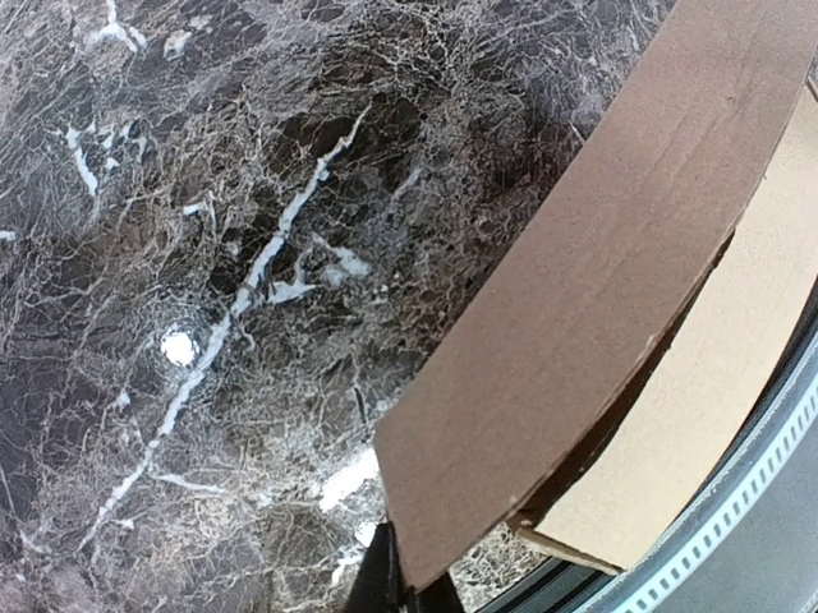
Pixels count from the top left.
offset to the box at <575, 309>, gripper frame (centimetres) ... 3.1 to the right / 5.5 up / 0.8 forward
